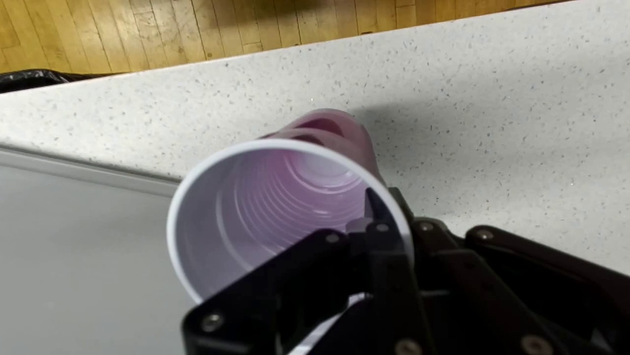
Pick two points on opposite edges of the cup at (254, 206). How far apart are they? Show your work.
Real span ≈ 8.5 cm
Edge pixels: (167, 223), (382, 183)
Apparent span = √((382 - 167)² + (223 - 183)²) = 219 px
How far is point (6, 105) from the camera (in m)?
0.279
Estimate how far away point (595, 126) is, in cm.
30.0
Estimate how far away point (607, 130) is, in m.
0.301
